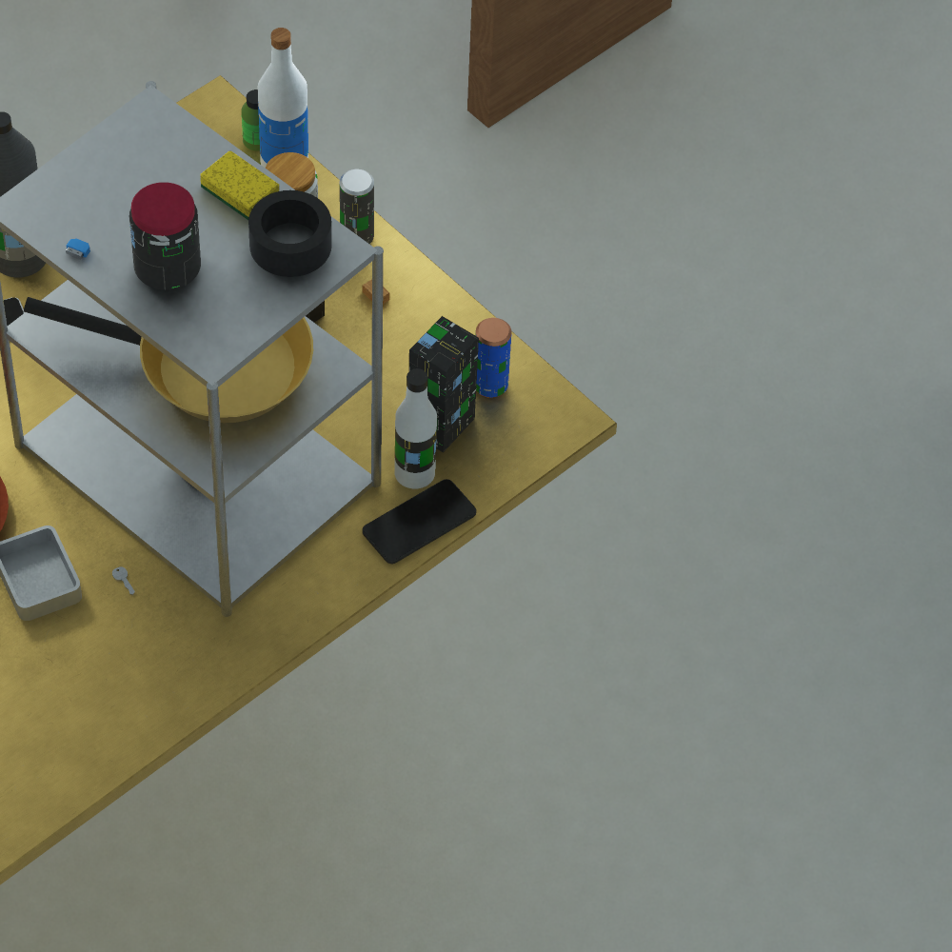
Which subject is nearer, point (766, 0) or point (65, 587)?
point (65, 587)

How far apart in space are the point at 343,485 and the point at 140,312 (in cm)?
59.1

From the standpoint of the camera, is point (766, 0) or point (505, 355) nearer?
point (505, 355)

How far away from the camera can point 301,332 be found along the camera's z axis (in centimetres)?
431.4

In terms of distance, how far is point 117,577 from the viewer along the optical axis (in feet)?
14.529

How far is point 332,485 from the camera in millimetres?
4523

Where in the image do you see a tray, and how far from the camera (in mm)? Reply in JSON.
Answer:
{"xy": [38, 573], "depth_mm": 4429}

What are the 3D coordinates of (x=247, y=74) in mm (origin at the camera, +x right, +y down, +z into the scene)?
(-460, -807, 6219)

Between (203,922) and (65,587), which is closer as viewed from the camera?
(65,587)

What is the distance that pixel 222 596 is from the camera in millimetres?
4359

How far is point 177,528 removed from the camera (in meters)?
4.469

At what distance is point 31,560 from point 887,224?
2239mm

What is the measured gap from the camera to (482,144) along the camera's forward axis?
6.130 meters

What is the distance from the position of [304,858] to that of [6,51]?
1940mm

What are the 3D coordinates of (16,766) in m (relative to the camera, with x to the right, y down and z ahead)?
(-0.631, 0.399, 4.247)

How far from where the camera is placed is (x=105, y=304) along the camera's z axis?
4045 millimetres

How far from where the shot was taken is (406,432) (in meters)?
4.432

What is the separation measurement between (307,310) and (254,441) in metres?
0.267

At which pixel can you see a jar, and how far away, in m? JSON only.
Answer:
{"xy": [165, 236], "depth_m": 3.970}
